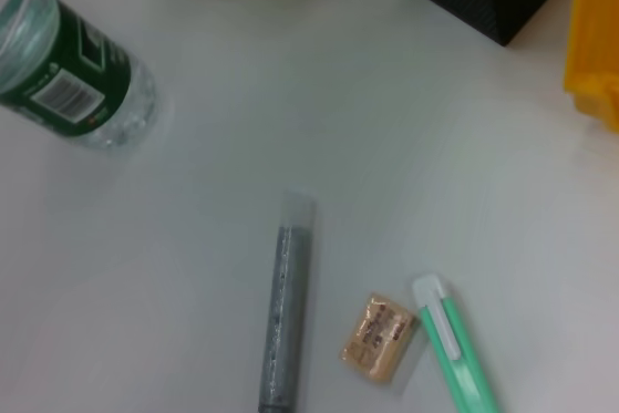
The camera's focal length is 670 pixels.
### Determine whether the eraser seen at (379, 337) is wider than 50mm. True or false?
false

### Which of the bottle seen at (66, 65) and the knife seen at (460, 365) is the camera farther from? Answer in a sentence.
The bottle, it's more distant.

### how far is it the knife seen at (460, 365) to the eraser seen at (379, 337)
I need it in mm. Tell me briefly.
Straight line: 36mm.

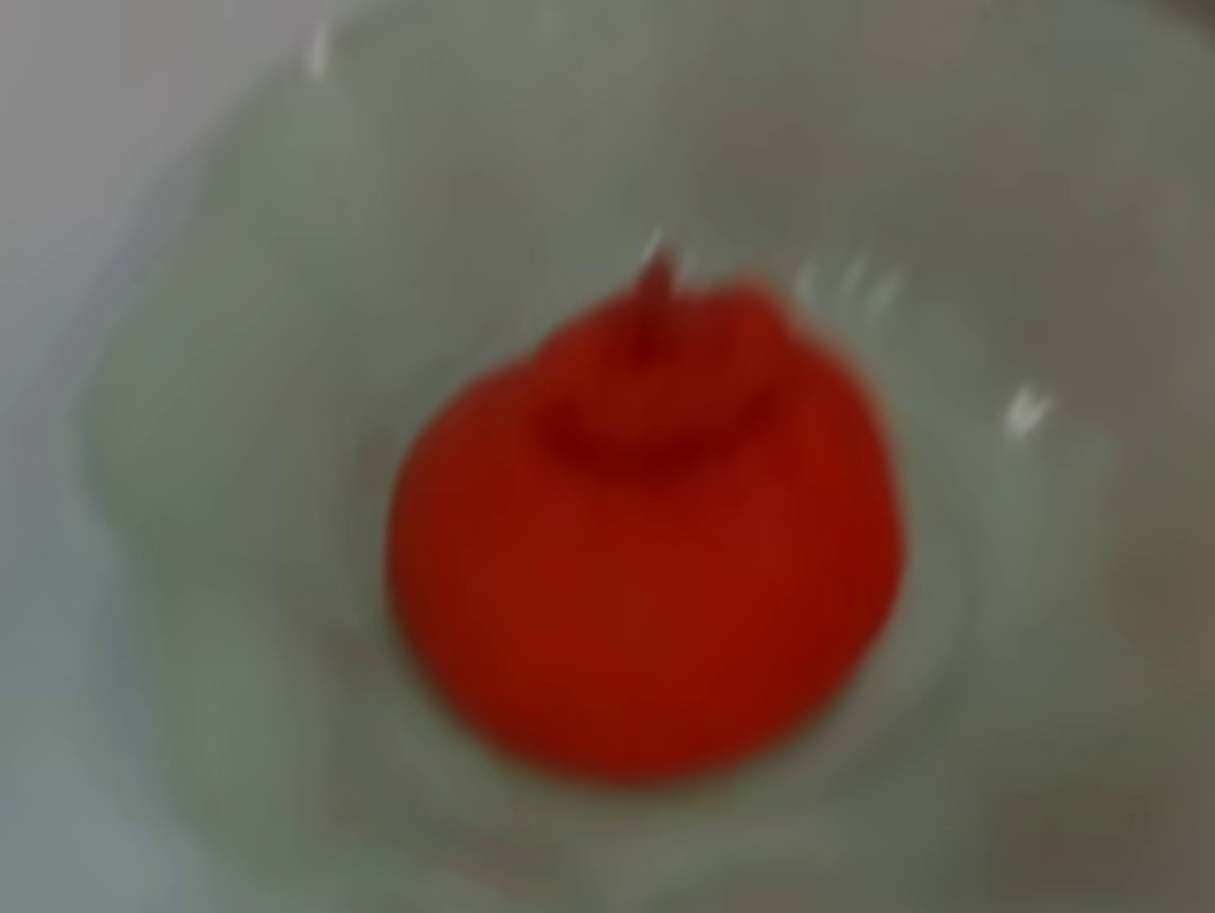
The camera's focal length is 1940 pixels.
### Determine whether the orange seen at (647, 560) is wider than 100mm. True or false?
false

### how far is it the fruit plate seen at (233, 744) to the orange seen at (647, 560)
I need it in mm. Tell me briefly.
Straight line: 72mm.

